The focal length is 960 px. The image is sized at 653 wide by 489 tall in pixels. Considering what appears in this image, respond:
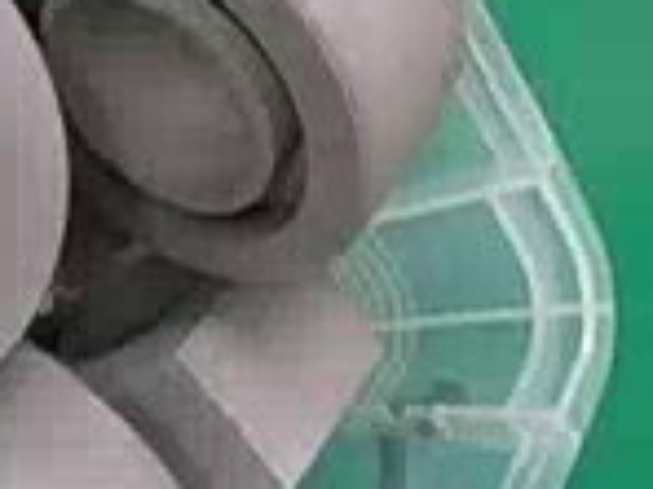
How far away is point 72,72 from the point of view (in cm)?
20.4

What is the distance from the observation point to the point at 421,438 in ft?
0.83

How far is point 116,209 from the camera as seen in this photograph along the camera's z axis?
0.730ft

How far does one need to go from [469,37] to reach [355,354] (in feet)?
0.28

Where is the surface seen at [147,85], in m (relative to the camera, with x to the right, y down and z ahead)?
(-0.037, -0.032, 0.199)

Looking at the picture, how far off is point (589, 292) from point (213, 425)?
0.10 m

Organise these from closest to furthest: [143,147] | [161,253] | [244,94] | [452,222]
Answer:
[244,94] → [143,147] → [161,253] → [452,222]

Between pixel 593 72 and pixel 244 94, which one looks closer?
pixel 244 94

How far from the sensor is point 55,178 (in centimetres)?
18.1

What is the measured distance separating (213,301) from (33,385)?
53 mm

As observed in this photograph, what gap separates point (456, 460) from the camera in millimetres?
239

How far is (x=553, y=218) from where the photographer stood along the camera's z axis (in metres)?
0.24

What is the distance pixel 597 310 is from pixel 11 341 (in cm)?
14.5

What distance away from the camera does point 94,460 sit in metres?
0.18

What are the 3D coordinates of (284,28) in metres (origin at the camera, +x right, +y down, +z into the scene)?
(-0.007, -0.036, 0.167)

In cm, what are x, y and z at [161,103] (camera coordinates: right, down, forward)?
(-3.4, -2.9, 19.9)

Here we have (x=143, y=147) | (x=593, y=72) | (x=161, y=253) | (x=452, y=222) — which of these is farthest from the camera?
(x=593, y=72)

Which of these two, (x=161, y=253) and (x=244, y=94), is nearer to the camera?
(x=244, y=94)

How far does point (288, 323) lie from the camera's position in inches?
9.41

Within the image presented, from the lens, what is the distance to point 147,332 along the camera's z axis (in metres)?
0.23

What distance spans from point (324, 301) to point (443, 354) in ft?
0.13

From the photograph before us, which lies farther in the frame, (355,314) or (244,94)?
(355,314)

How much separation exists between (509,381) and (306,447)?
0.180 feet
